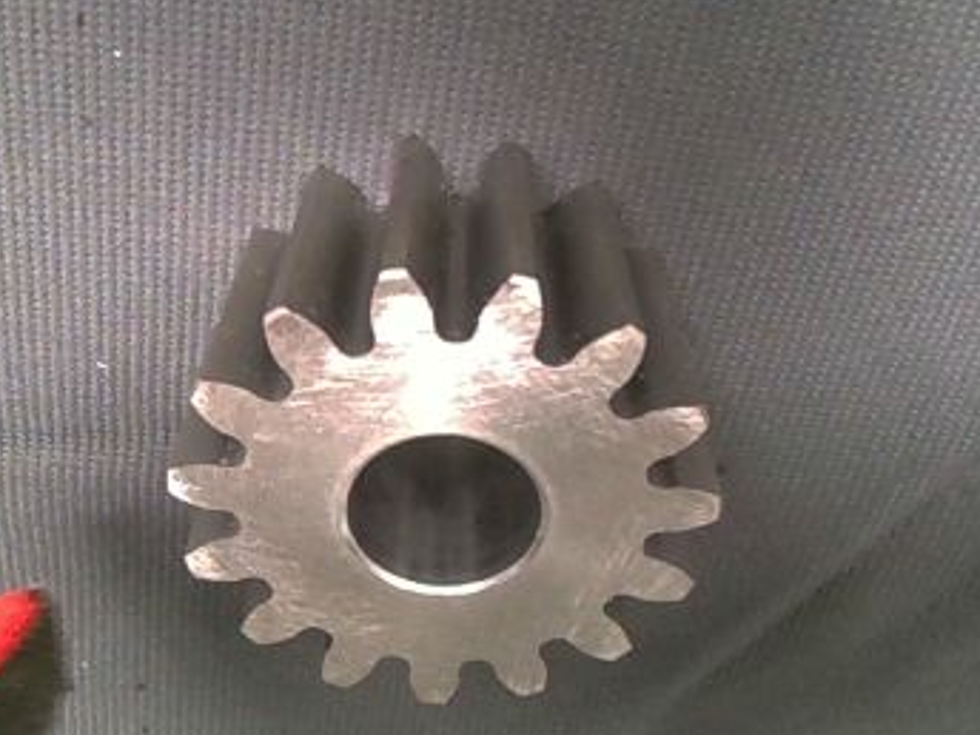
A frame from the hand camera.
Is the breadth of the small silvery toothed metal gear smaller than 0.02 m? No
